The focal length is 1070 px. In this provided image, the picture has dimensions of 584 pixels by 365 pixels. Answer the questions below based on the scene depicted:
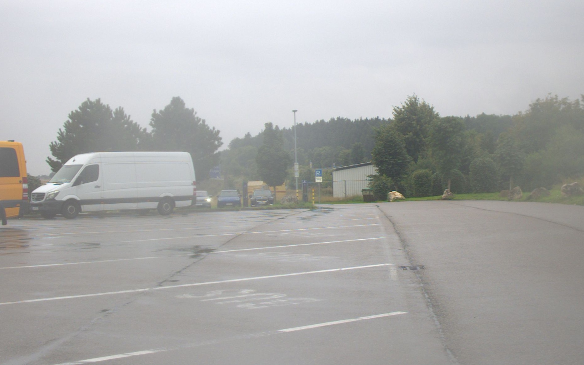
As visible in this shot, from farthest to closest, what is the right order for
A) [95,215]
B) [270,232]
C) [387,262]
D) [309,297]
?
[95,215]
[270,232]
[387,262]
[309,297]

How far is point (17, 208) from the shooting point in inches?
1085

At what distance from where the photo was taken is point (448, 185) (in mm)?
77654

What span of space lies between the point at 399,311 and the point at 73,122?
3936 cm

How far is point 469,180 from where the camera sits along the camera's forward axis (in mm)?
71917

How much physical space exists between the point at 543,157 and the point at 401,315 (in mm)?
65882

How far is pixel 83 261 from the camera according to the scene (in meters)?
16.3

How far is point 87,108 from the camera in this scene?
47.8 meters

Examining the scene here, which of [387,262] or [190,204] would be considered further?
[190,204]

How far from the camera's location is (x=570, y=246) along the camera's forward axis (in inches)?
669

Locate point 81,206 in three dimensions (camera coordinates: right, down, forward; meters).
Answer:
(-8.03, 0.92, 40.82)

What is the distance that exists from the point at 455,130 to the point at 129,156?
107ft

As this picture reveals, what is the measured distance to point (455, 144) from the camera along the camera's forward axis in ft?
232

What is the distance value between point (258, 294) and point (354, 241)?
7.33 metres

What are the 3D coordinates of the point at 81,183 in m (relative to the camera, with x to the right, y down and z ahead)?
(-8.01, 0.02, 40.81)

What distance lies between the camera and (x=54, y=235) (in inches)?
910

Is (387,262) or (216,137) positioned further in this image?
(216,137)

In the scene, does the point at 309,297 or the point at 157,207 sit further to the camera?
the point at 157,207

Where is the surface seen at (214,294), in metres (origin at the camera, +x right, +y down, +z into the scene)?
(-0.88, 1.27, 12.25)

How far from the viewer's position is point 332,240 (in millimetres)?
20080

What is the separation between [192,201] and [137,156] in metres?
3.08

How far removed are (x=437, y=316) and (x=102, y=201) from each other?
32.4 metres

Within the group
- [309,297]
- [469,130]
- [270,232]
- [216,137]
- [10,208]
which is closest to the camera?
[309,297]
